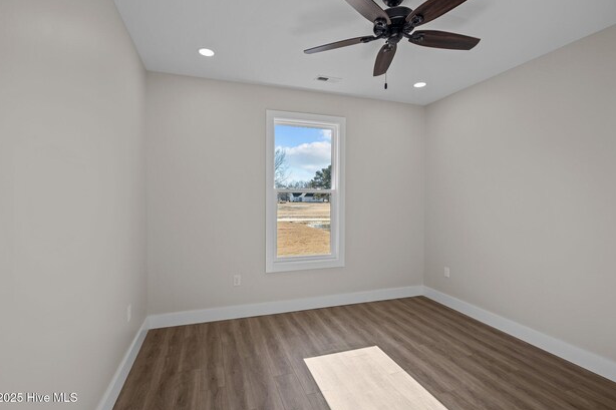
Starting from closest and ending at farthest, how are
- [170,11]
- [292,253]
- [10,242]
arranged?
[10,242], [170,11], [292,253]

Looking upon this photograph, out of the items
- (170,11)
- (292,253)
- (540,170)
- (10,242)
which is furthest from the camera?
(292,253)

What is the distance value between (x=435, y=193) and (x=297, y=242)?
2.02m

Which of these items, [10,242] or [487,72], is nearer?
[10,242]

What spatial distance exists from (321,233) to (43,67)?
3.07 metres

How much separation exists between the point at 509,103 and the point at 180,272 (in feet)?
12.8

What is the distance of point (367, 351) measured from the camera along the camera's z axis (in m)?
2.61

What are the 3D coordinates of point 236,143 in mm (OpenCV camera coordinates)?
(-825, -705, 3279)

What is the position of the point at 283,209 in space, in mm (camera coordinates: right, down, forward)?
(-307, 49, 3570)

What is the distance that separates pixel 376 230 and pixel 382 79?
1.90m

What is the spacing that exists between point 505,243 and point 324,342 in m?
2.14

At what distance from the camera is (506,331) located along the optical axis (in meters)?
2.98

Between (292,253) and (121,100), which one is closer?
(121,100)

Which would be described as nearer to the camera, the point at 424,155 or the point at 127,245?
the point at 127,245

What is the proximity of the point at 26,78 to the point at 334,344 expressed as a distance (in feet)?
9.10

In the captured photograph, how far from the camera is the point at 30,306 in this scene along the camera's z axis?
3.35ft

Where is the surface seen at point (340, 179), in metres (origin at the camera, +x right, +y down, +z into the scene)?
(0.43, -0.33, 3.73)

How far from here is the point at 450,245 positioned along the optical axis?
12.1ft

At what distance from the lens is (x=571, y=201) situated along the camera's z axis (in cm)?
246

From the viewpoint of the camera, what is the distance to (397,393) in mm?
2047

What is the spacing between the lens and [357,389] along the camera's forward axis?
6.85ft

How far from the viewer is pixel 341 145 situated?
371 cm

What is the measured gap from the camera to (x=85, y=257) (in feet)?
4.90
